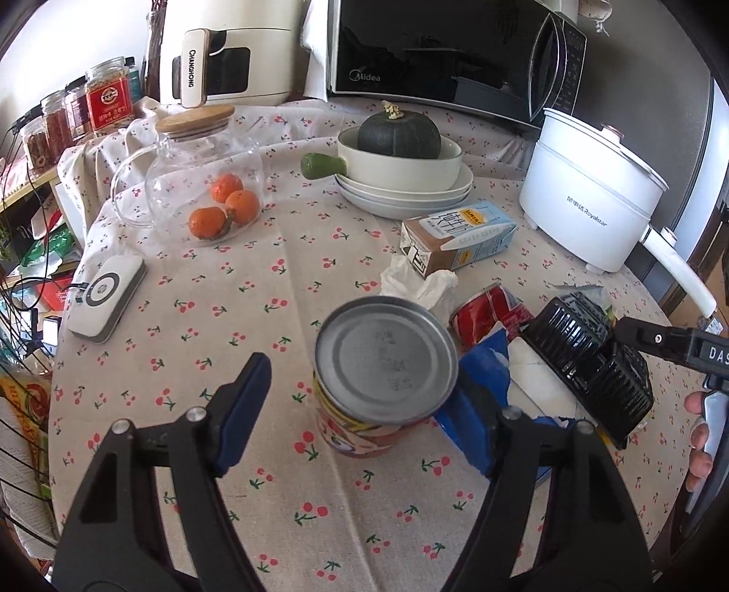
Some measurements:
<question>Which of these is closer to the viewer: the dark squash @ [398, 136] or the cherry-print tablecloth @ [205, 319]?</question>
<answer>the cherry-print tablecloth</answer>
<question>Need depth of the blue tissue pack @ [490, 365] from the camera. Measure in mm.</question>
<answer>134mm</answer>
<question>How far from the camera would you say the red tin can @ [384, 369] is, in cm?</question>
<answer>8.2cm</answer>
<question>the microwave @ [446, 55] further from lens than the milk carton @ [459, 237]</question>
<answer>yes</answer>
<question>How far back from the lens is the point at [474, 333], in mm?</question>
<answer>171mm</answer>
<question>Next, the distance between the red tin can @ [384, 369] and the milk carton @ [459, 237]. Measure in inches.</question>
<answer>7.1in</answer>
